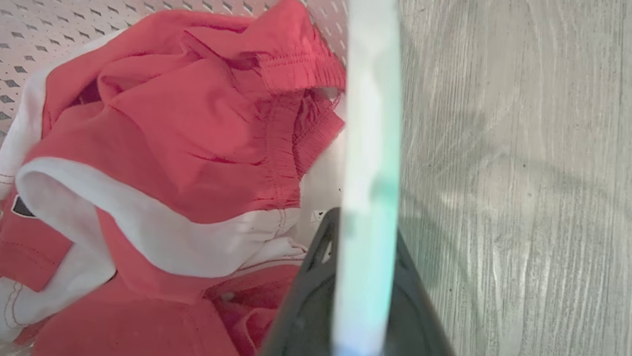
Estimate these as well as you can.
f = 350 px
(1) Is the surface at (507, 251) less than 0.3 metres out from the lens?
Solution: Yes
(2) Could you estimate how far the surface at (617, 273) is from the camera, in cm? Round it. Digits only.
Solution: 18
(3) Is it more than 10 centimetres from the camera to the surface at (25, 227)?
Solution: Yes
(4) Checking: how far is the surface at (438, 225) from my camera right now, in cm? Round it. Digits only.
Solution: 21
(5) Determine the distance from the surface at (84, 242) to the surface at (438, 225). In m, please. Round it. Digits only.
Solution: 0.19
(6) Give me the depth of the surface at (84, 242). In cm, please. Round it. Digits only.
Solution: 18
